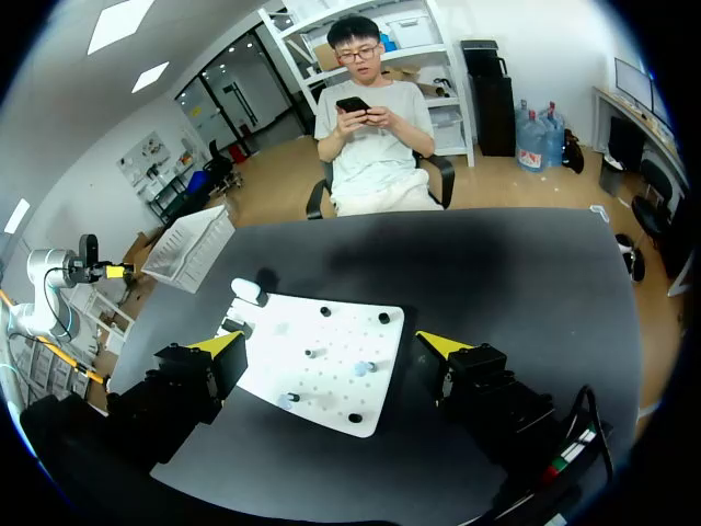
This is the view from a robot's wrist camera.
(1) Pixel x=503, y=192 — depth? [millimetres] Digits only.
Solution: 1258
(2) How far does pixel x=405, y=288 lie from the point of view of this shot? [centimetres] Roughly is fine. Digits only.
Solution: 29
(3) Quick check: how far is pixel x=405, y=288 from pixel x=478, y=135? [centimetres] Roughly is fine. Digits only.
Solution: 204
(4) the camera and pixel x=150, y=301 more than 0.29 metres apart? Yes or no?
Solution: Yes
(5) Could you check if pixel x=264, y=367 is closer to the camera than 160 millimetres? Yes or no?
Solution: No
